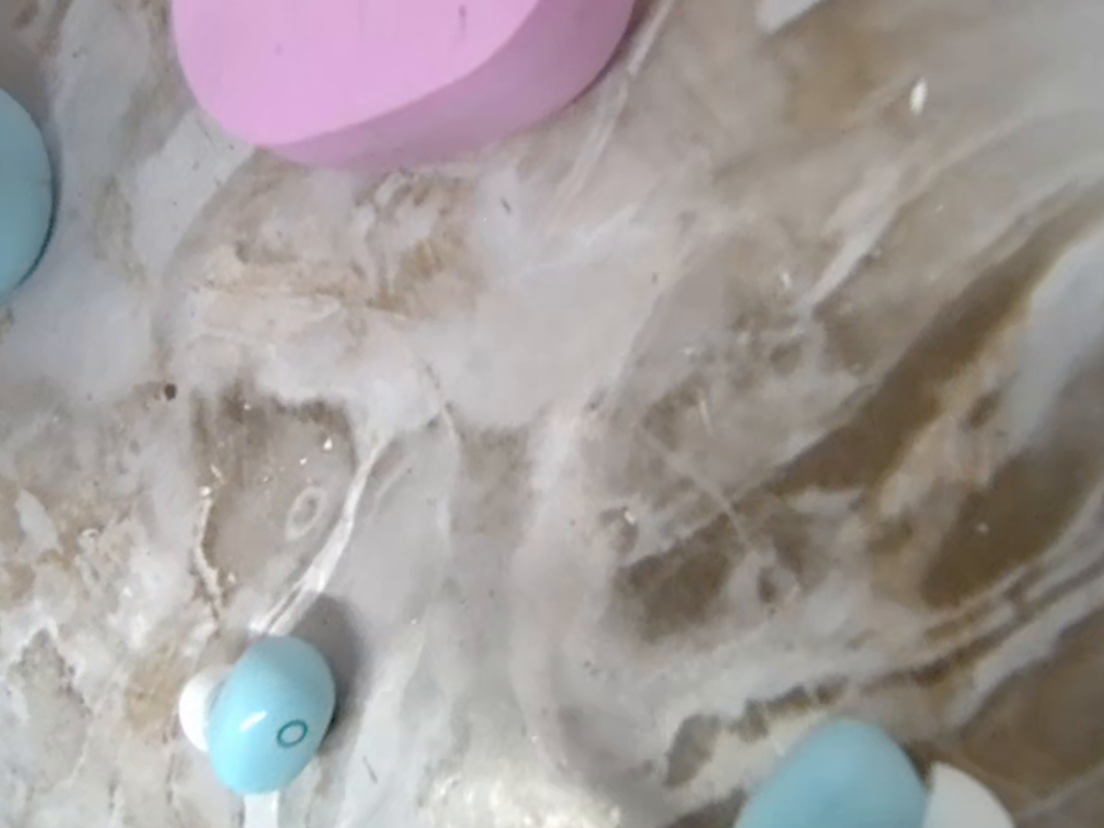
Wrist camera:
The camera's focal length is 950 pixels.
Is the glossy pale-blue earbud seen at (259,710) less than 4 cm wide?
Yes
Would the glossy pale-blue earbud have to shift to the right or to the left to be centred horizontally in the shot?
Right
